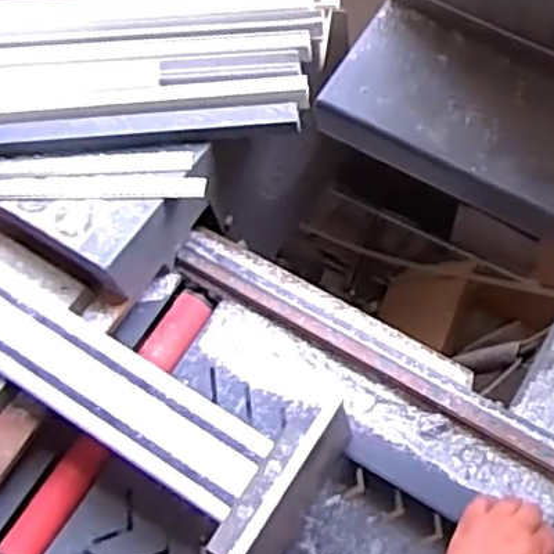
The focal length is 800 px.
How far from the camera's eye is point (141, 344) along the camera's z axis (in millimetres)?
873

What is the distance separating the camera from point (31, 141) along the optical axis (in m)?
0.834

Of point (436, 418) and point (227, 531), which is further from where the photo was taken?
point (436, 418)

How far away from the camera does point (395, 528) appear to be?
0.756 m

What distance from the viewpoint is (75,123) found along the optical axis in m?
0.830

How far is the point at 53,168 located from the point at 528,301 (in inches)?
36.42

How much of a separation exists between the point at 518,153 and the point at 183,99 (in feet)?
1.785

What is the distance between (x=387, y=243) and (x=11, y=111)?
900mm

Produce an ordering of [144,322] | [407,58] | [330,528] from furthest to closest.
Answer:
[144,322] > [330,528] > [407,58]

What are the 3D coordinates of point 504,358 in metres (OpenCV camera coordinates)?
(0.295, 0.105, 1.003)

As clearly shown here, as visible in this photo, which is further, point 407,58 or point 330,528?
point 330,528

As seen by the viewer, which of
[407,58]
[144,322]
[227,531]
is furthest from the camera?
[144,322]

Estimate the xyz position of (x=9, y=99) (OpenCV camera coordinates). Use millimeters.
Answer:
(-266, -180, 863)

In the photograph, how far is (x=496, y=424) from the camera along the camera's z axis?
2.516 ft

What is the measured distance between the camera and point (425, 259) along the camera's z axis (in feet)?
5.161

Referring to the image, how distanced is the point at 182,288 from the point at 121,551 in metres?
0.270

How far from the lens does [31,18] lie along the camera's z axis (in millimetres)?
915

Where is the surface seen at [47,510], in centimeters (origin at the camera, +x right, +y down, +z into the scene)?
(-21.8, 22.8, 82.7)

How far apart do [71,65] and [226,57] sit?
0.527 feet

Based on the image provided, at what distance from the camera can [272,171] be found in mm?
968

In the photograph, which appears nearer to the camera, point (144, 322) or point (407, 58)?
point (407, 58)

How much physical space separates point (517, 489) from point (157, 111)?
516 mm

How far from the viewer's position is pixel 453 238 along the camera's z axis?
1498 mm
